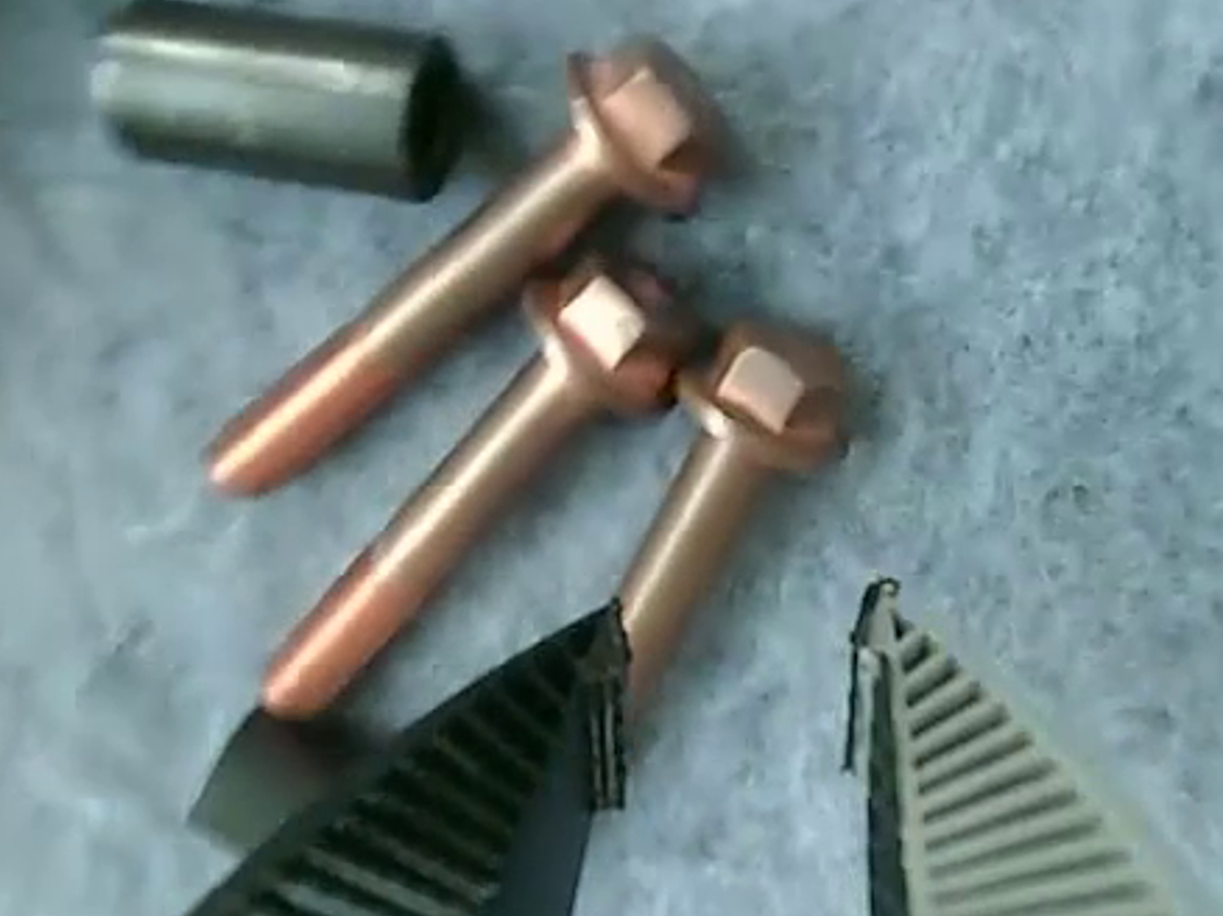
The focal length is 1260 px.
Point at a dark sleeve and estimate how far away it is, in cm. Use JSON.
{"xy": [280, 101], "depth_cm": 13.4}
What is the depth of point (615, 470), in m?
0.155
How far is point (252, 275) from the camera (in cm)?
15.6
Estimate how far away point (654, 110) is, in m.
0.130
